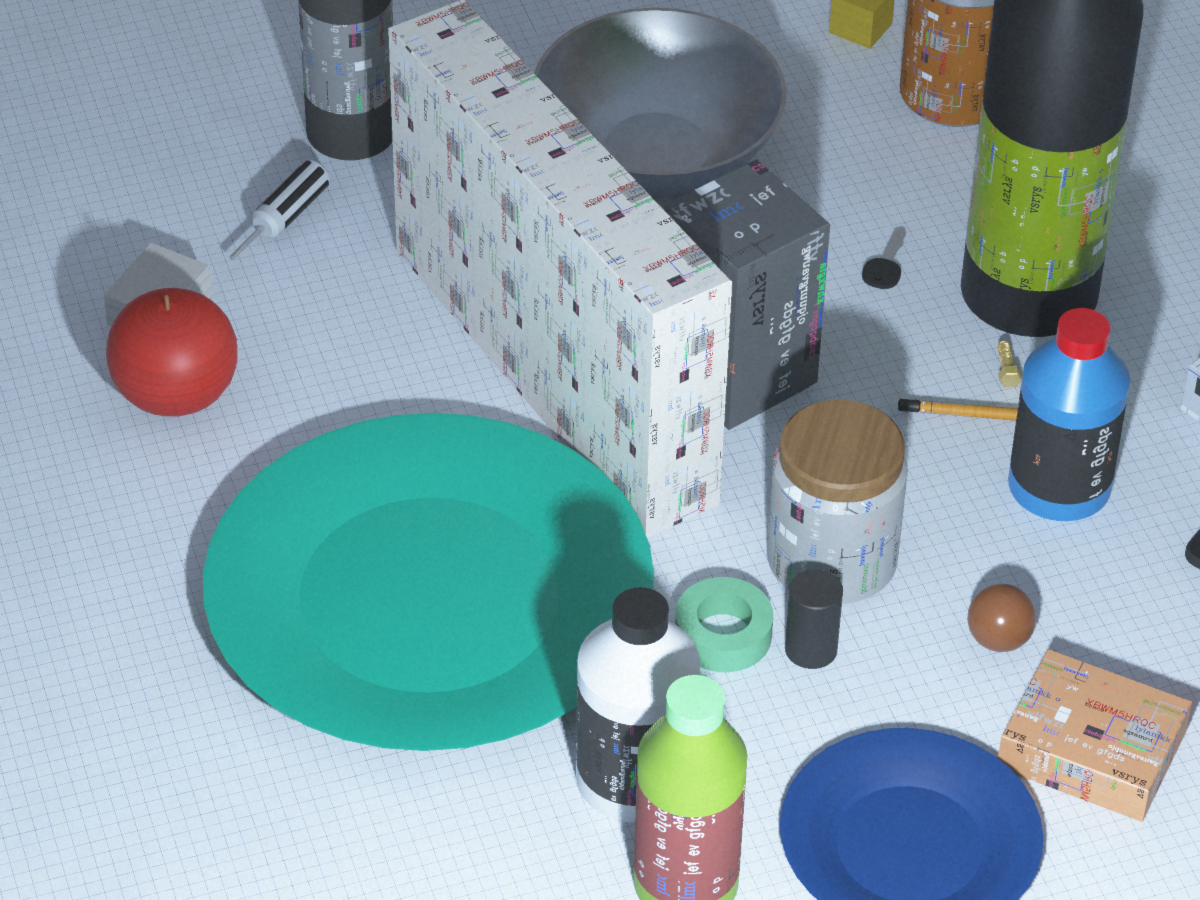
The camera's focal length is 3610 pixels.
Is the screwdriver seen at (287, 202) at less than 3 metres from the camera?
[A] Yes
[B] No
[A] Yes
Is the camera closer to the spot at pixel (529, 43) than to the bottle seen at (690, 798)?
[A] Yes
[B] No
[B] No
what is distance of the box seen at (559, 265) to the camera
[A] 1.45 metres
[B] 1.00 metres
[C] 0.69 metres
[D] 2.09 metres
[D] 2.09 metres
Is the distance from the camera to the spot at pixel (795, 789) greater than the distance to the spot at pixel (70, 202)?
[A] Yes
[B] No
[B] No
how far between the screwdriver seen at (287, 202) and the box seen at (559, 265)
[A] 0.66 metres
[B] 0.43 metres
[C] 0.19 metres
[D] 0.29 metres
[D] 0.29 metres
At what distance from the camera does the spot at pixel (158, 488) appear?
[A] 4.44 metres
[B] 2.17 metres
[B] 2.17 metres
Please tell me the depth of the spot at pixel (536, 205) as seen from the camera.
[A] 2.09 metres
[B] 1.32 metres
[A] 2.09 metres
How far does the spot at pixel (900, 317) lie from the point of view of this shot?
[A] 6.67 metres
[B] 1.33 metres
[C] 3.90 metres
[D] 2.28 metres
[D] 2.28 metres
